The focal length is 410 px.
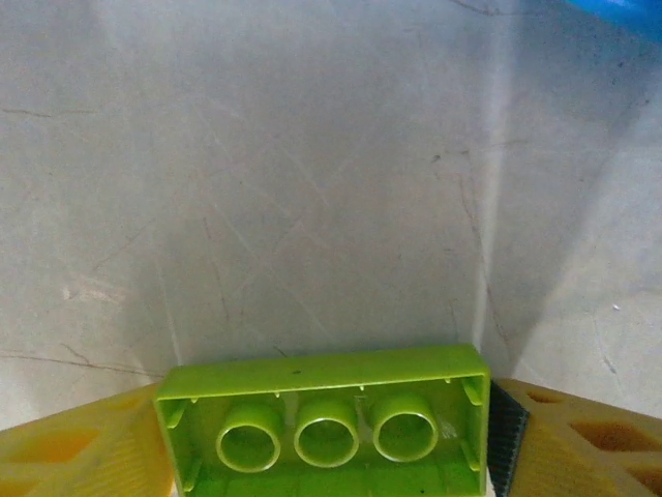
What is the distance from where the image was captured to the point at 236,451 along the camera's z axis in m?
0.085

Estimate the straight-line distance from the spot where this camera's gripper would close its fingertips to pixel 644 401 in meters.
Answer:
0.073

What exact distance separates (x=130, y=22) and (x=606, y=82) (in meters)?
0.085

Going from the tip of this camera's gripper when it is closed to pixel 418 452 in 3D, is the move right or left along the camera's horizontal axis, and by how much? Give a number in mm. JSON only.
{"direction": "right", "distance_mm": 17}

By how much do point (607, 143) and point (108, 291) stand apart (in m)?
0.104

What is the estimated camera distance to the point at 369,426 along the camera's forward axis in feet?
0.279

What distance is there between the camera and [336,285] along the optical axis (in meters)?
0.085

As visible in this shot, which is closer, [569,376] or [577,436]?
[577,436]

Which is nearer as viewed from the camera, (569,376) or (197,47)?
(197,47)

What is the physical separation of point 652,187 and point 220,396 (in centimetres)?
9.5

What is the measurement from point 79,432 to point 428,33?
0.092 meters

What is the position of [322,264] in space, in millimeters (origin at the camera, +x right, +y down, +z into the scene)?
(-1, 3, 83)

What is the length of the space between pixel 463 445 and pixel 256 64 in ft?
0.285

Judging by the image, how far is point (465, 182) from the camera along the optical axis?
78 mm

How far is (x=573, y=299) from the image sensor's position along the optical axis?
3.38 inches

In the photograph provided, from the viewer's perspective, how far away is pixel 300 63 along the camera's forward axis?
72 mm

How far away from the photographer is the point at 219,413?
8.5 cm

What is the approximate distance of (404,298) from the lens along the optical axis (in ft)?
0.281

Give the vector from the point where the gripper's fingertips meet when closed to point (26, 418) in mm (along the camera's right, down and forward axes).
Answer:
(-73, 5, 3)

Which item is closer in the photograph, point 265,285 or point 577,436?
point 577,436

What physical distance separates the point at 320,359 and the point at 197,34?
66mm

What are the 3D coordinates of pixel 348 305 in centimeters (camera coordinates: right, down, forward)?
(0.5, 1.2, 8.6)

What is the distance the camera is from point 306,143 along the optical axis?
7.6cm

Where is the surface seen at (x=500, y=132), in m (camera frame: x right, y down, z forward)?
(0.032, -0.022, 0.075)
